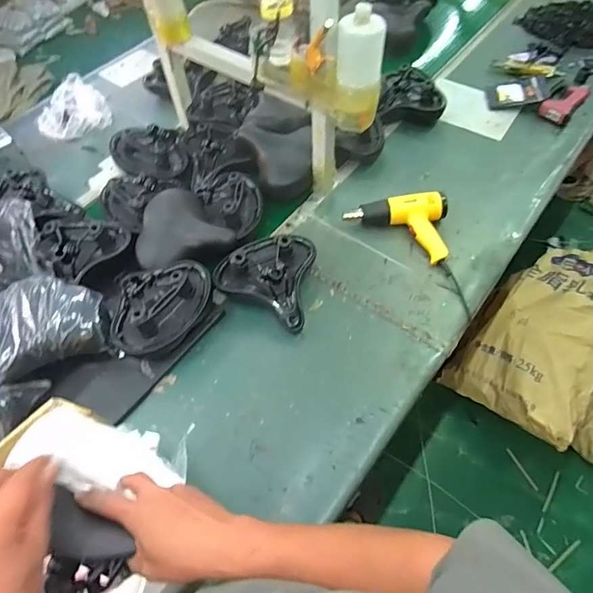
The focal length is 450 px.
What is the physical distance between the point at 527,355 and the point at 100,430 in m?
1.291

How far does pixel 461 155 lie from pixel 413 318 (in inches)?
24.53

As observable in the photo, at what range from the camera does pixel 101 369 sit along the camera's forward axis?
101.1 cm

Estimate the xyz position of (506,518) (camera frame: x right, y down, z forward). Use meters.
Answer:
(0.716, 0.756, 1.533)

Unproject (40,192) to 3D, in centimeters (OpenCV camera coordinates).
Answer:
(-69.9, -28.4, 122.9)

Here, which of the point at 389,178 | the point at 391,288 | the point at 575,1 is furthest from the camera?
the point at 575,1

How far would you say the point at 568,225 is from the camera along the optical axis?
88.74 inches

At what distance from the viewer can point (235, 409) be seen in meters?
0.982

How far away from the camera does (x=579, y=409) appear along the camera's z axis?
1378mm

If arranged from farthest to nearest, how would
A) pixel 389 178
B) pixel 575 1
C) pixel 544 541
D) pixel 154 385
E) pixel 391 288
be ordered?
pixel 575 1 > pixel 544 541 > pixel 389 178 > pixel 391 288 > pixel 154 385

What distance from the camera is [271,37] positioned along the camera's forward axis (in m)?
0.954

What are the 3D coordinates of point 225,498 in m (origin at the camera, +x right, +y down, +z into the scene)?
(-0.137, 0.390, 0.868)

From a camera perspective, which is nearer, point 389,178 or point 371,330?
point 371,330

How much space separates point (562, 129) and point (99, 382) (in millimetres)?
1522

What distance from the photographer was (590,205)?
7.299 ft

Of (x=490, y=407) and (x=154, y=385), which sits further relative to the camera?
(x=490, y=407)

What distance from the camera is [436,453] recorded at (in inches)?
65.91

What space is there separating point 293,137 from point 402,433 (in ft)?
3.681

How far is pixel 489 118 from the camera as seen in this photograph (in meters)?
1.452

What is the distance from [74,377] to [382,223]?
0.856 meters

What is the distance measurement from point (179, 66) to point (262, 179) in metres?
0.502

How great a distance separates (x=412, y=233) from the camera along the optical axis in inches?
46.54
